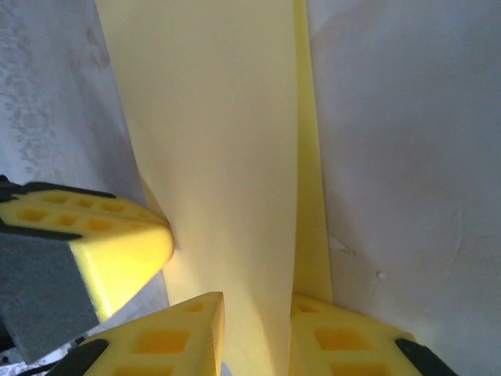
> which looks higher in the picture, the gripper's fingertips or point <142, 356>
The gripper's fingertips.
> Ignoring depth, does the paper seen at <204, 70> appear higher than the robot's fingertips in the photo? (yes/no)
Yes.
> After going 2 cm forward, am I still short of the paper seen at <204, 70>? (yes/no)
Yes.
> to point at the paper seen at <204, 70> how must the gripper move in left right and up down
1.4 cm left; 6.5 cm up.
